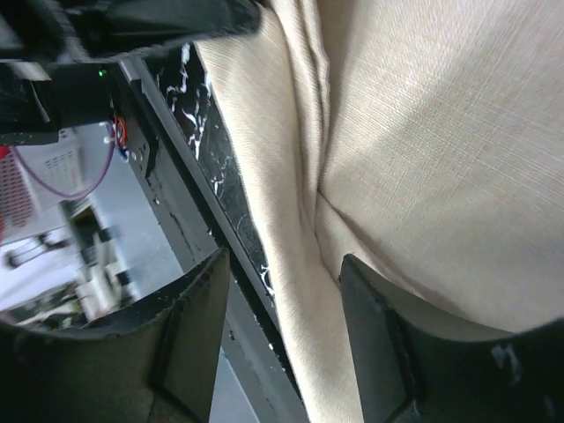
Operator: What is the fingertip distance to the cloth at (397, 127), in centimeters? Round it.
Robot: approximately 7 centimeters
